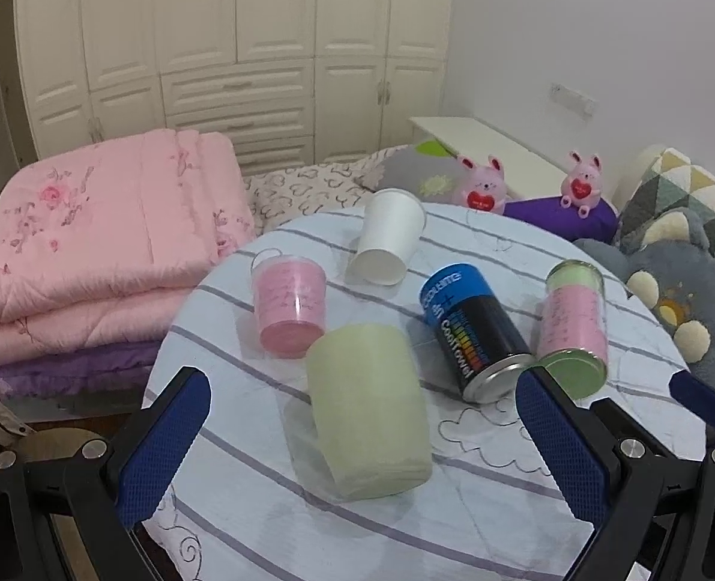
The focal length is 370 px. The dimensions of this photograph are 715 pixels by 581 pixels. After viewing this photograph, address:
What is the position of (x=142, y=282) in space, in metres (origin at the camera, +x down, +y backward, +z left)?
(-0.010, -0.653, 0.430)

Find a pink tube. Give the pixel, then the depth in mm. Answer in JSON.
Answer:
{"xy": [574, 327], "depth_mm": 264}

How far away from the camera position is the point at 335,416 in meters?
0.216

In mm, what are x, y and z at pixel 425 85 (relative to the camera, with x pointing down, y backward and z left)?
(-1163, -1852, -388)

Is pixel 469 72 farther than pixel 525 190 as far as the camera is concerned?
Yes

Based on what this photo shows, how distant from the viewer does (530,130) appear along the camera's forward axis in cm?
138.5

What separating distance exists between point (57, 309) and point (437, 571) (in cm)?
81.8

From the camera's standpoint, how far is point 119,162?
0.966m

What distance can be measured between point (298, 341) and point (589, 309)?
0.819ft

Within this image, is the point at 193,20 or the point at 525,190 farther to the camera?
the point at 193,20

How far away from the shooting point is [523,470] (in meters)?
0.234

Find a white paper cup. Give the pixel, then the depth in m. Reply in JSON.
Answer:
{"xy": [388, 238], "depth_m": 0.357}

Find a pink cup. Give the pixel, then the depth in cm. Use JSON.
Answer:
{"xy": [289, 303], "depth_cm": 28.7}

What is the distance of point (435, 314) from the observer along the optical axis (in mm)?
307

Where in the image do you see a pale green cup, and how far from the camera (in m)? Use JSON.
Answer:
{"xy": [365, 418], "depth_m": 0.209}

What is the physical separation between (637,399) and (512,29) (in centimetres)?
166.5

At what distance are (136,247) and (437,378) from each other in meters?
0.681

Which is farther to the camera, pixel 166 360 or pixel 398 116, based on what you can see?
pixel 398 116

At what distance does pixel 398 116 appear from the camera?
1941 millimetres

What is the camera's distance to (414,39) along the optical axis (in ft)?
5.414

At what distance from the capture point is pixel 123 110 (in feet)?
4.598
